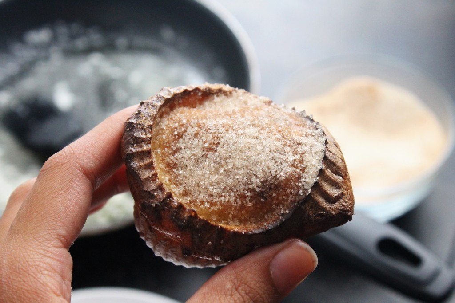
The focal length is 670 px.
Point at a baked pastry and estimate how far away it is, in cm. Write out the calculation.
Location: (229, 175)
Opposite edges: (123, 160), (351, 187)
Apparent size = √((351 - 123)² + (187 - 160)²) = 230 px
Real size ≈ 7.7 cm
Distance from the camera = focal length · real size / apparent size = 670 · 7.7 / 230 = 22.4 cm
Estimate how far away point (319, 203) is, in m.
0.222
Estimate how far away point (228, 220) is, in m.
0.225
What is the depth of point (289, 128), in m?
0.233
